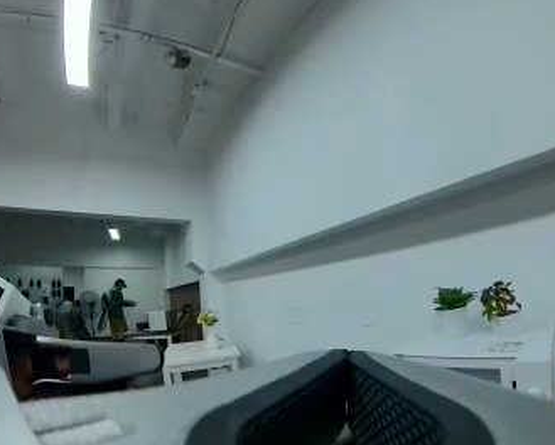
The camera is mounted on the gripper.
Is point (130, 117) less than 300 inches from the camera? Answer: yep
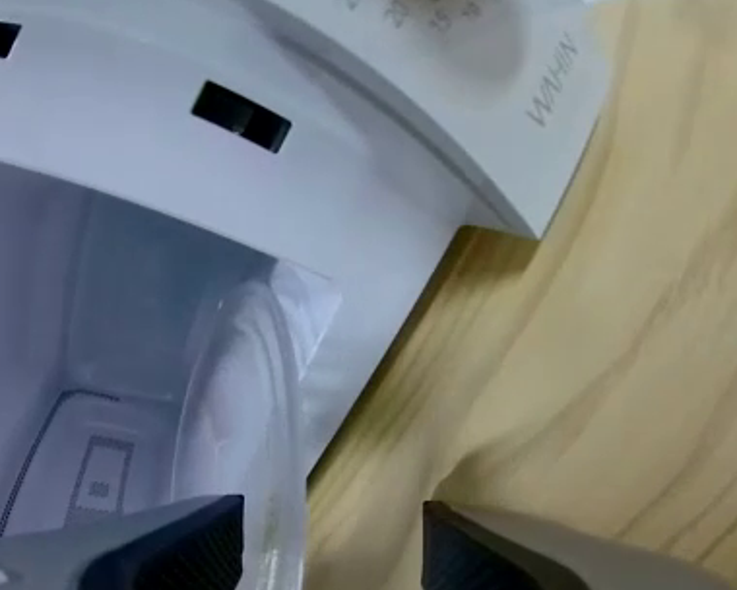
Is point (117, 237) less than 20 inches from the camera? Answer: yep
